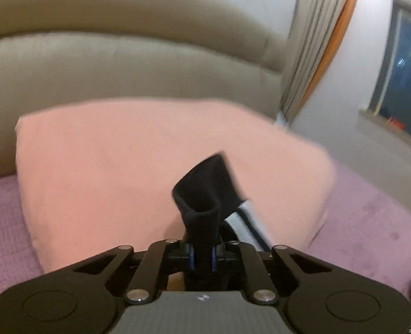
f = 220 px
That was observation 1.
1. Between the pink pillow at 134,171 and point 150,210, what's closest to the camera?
Point 150,210.
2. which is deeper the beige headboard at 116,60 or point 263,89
Point 263,89.
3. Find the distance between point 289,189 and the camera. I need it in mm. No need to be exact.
307 millimeters.
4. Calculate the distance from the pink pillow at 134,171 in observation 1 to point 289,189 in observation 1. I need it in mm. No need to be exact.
220 millimeters.
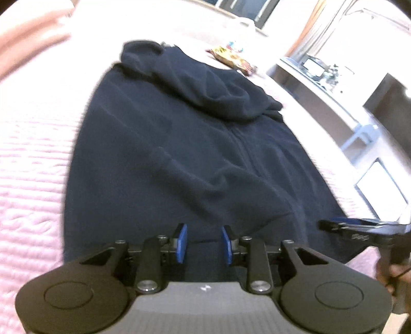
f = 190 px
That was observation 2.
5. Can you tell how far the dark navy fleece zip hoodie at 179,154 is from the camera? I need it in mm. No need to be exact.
230 millimeters.
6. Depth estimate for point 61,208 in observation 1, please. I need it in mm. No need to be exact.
165 millimeters.
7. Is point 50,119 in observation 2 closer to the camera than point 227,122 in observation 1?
Yes.
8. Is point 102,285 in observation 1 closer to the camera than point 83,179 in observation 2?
Yes.
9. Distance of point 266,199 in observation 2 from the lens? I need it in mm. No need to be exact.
202 millimeters.
